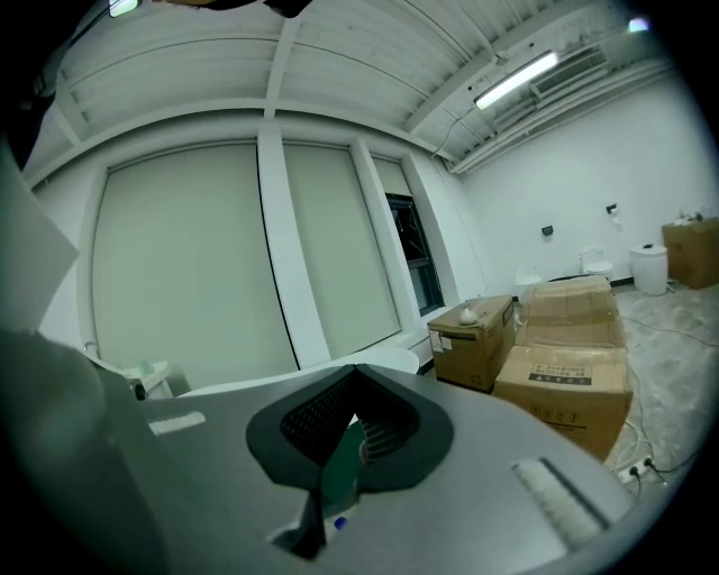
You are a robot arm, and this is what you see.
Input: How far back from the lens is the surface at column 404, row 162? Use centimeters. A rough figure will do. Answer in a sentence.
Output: The surface at column 404, row 162 lies at roughly 197 centimeters from the camera.
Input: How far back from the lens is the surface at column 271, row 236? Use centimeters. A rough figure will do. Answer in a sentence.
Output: The surface at column 271, row 236 lies at roughly 102 centimeters from the camera.
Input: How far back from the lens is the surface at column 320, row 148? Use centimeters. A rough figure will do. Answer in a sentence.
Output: The surface at column 320, row 148 lies at roughly 146 centimeters from the camera.
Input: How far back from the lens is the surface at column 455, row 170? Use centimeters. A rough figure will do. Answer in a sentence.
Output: The surface at column 455, row 170 lies at roughly 229 centimeters from the camera.
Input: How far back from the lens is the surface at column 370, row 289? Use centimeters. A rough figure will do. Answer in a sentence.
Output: The surface at column 370, row 289 lies at roughly 147 centimeters from the camera.
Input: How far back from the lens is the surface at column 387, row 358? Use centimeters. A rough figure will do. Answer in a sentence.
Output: The surface at column 387, row 358 lies at roughly 101 centimeters from the camera.
